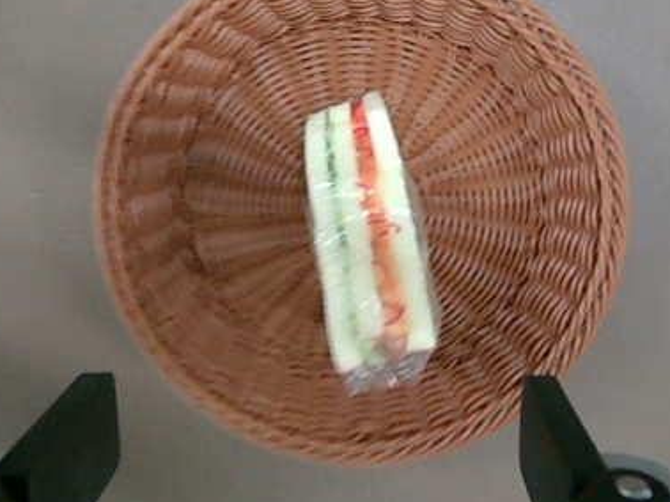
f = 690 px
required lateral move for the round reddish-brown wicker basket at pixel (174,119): left
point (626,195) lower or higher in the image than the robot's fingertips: higher
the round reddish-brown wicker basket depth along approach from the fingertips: 244 millimetres
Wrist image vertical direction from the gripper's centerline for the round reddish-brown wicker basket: up
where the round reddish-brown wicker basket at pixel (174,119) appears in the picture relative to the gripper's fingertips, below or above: above
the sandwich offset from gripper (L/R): right: 9 millimetres
